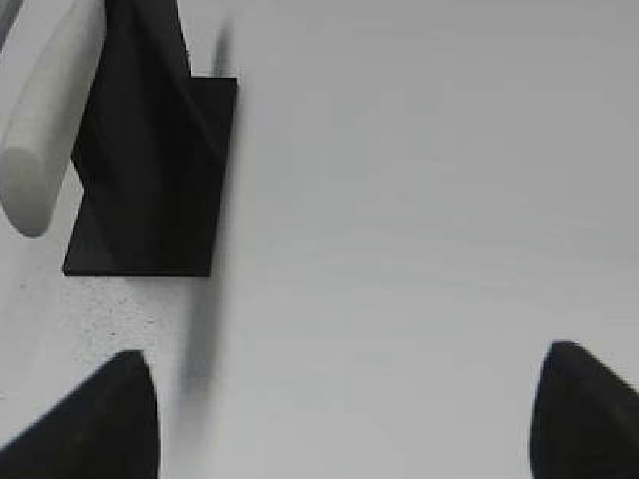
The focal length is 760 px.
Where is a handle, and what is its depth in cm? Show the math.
Location: (39, 137)
Edge pixels: (20, 95), (81, 114)
Apparent span = √((81 − 20)² + (114 − 95)²) = 64 px
Physical span ≈ 2.2 cm
Distance from the camera = focal length × physical span / apparent span = 760 × 2.2 / 64 = 26.1 cm
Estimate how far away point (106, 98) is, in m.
0.322
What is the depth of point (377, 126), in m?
0.473
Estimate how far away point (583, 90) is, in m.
0.494
